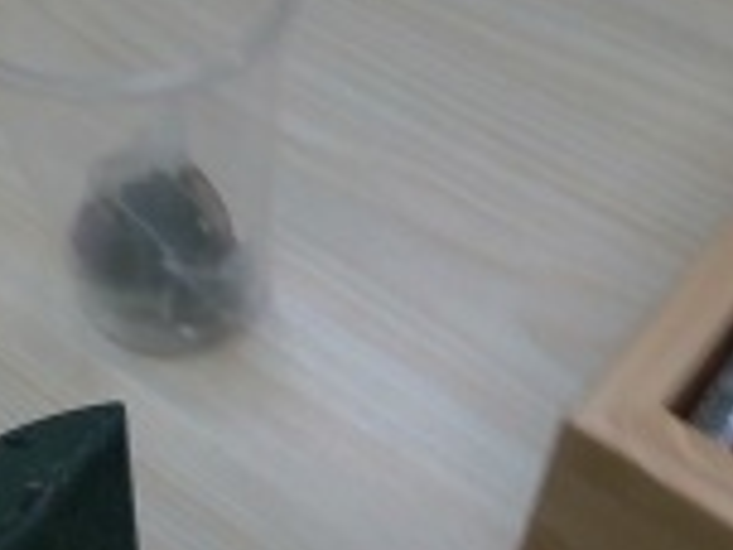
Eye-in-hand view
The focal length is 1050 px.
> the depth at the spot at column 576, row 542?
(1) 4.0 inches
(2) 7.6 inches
2
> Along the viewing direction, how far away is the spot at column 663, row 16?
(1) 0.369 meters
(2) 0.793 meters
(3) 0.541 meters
1
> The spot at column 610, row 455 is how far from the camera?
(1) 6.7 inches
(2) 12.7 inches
1
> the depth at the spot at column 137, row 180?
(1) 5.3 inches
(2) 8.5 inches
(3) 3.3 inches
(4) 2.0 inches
2
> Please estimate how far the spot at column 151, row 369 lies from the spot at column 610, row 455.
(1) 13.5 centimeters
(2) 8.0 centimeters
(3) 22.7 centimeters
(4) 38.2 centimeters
1
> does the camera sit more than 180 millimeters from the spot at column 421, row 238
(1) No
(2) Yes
2
